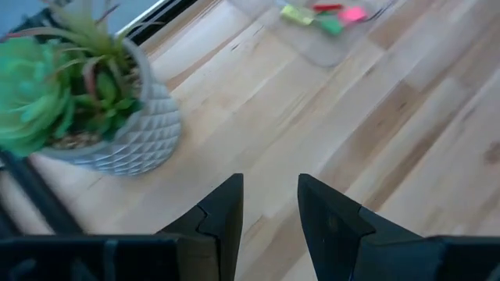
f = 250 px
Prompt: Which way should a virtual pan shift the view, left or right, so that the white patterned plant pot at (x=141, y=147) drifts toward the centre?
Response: left

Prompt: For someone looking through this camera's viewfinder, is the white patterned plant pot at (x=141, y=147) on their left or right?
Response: left

